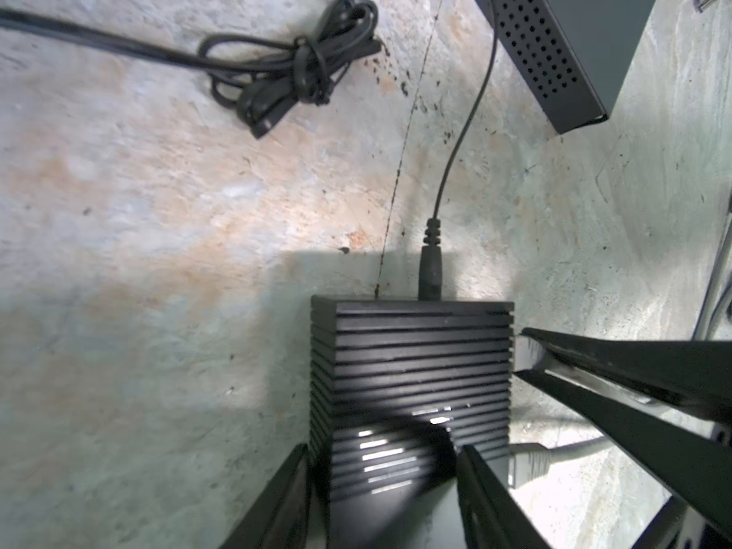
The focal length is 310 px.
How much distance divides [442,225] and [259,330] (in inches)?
3.26

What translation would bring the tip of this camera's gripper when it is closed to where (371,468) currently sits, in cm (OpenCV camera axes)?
(-0.4, -0.4, -1.0)

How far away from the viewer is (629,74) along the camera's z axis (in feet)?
0.688

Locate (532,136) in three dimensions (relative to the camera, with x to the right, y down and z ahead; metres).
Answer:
(0.089, -0.069, 0.161)

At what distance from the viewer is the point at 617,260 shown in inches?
7.74

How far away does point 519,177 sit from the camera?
0.155m

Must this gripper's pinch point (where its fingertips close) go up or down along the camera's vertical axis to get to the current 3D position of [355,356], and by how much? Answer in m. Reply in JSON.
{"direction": "up", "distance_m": 0.033}

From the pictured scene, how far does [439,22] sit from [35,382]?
0.582ft

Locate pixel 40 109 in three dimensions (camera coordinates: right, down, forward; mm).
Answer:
(-78, -37, 80)

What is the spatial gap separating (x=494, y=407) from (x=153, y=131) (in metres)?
0.130

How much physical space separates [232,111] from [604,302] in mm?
223

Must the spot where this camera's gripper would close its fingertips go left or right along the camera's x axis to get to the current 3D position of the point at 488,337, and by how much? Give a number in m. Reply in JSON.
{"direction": "right", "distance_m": 0.036}

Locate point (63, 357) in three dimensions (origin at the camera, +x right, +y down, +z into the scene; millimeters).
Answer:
(-74, 19, 80)

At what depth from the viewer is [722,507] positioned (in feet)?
0.241

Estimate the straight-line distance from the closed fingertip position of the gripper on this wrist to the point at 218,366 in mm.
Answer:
56

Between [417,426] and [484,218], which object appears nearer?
[417,426]

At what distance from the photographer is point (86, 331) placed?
82 millimetres

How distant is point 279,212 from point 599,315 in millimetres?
199

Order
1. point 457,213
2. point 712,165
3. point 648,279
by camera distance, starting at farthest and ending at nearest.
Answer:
point 712,165, point 648,279, point 457,213

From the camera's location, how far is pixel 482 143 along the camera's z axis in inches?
5.68

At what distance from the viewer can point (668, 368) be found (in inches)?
3.56

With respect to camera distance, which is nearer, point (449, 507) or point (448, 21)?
point (449, 507)

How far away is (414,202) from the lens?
0.126m

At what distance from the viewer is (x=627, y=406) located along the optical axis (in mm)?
97

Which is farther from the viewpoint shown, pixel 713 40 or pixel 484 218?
pixel 713 40

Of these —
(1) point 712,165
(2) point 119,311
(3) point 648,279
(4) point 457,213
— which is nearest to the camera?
(2) point 119,311

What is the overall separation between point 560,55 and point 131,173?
0.178 m
